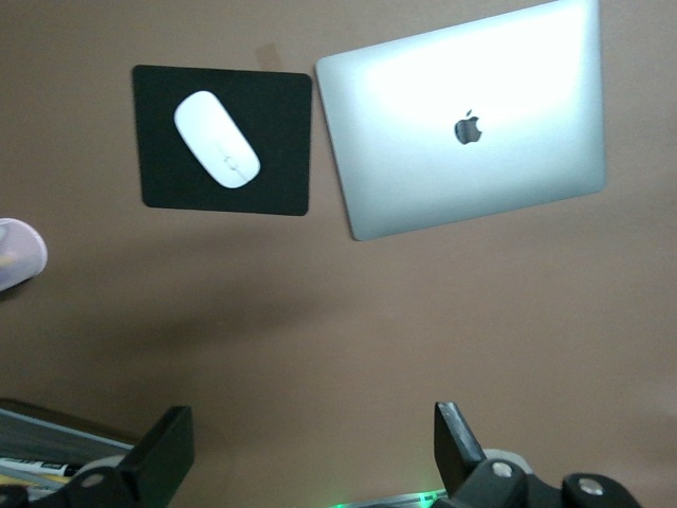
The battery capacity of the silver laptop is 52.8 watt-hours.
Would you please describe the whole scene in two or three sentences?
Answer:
A closed silver laptop with a dark apple logo lies on a plain brown surface, to the right of a black pad holding a white computer mouse. A pale, translucent rounded object is partly visible at the left edge. Black gripper parts appear along the bottom, with what looks like a marker in the lower left corner.
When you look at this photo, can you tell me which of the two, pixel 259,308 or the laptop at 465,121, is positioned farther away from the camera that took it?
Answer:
Looks like pixel 259,308.
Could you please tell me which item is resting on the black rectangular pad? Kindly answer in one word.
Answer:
Mouse
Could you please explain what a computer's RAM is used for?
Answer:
RAM temporarily holds the data and programs that a computer is actively using.
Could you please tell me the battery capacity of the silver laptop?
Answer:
52.8 watt-hours
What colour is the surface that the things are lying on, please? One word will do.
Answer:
Brown
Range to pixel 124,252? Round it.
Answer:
Somewhere near 52 cm.
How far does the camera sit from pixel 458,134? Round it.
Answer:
It's roughly 47 cm from the lens.
